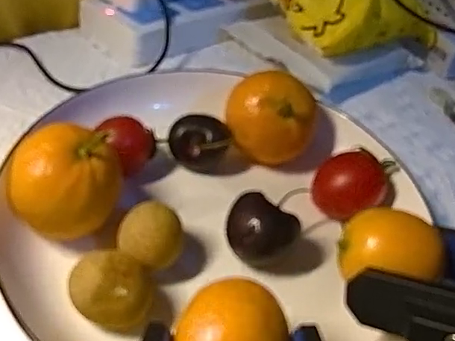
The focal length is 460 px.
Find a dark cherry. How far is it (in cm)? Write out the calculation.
Position in the image: (197, 139)
Edges: (171, 126), (224, 154)
Size in pixels = √((224 - 171)² + (154 - 126)²) = 60 px
Real size ≈ 2.7 cm
Distance = focal length × real size / size in pixels = 460 × 2.7 / 60 = 20.7 cm
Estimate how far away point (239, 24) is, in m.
0.31
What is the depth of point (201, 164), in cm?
20.5
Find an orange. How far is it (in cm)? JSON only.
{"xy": [230, 335], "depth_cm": 10.9}
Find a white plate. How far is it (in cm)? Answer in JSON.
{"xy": [31, 267], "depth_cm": 15.0}
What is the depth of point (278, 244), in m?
0.17
